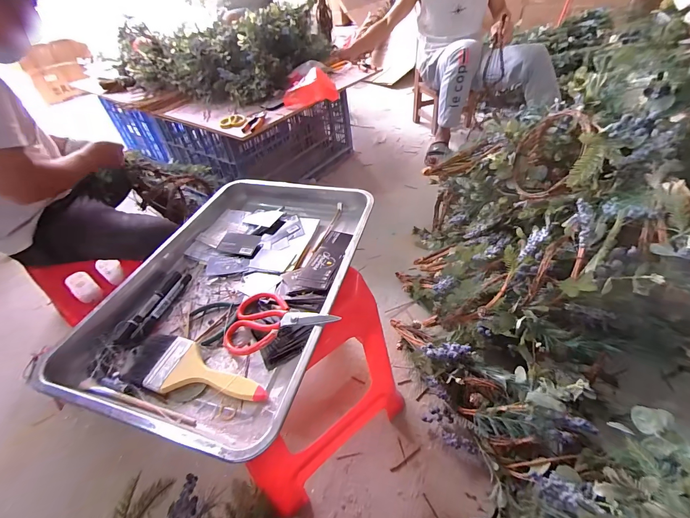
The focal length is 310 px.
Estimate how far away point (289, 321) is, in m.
0.423
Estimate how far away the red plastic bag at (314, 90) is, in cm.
124.8
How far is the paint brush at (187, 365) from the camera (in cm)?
41.0
